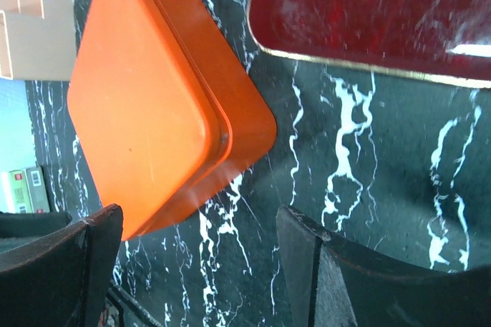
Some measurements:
Using clock directions with 12 straight ahead, is the dark red tray @ (440, 41) nearer 9 o'clock or 3 o'clock for someone in front of the camera facing it?
=> 9 o'clock
Which side of the photo is the dark red tray @ (440, 41) on, right or left?
=> right
